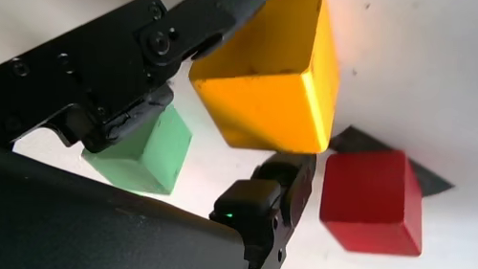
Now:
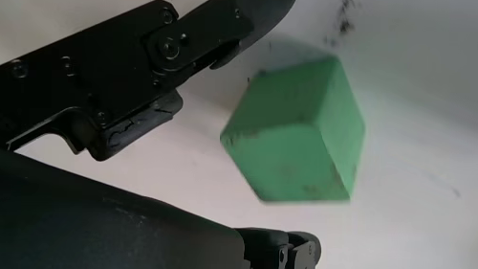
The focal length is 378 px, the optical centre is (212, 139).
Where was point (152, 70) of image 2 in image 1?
on the gripper
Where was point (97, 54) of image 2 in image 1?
on the gripper
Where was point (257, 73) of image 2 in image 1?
hidden
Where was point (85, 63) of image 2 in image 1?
on the gripper
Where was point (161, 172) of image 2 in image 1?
[42, 148]
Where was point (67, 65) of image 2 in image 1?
on the gripper
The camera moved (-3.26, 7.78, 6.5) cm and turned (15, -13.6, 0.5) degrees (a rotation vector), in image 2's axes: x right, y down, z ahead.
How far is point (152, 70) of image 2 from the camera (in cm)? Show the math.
Same point in image 1: it moves with the camera, so can't triangulate
Estimated depth ≈ 9.2 cm
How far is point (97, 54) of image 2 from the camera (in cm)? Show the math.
Same point in image 1: it moves with the camera, so can't triangulate
Estimated depth ≈ 8.4 cm
